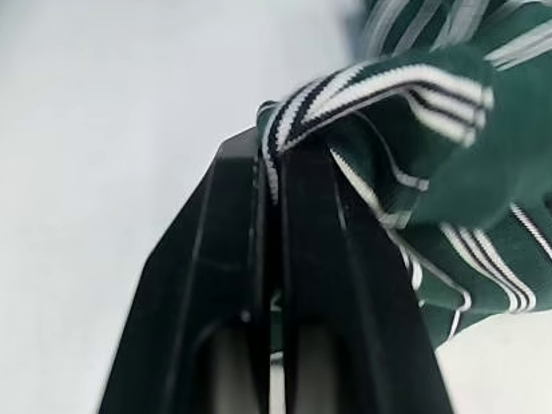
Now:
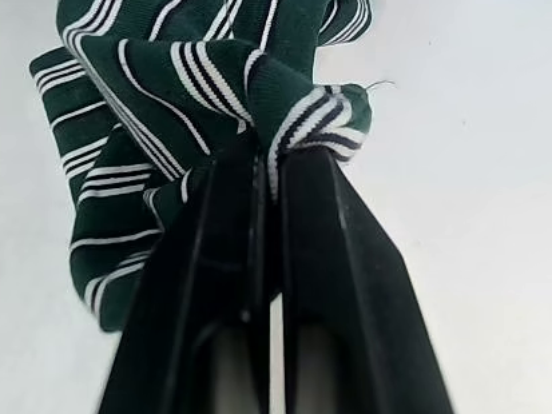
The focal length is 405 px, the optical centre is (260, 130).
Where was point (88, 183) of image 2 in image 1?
hidden
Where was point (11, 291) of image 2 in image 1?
[102, 358]
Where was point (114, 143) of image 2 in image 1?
hidden
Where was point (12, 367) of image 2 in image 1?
out of view
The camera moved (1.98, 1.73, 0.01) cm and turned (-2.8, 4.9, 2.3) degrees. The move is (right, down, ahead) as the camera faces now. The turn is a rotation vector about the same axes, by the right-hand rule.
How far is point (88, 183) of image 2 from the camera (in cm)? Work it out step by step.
Same point in image 1: hidden, so can't triangulate
Depth ≈ 14.7 cm
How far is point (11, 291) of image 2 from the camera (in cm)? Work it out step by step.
Same point in image 1: (102, 358)
Lens distortion: small
With the camera's turn undone = (102, 358) rotated by (2.8, -4.9, -2.3) degrees = (75, 347)
Shift in x = 75 - 11 = 64 px
Pixels from centre = 75 - 260 = -185 px
Depth = (focal length · move right - pixels from centre · move ahead) / shift = (405 · 1.98 - (-185) · 0.01) / 64 = (801.9 - (-1.85)) / 64 = 803.75 / 64 = 12.6 cm
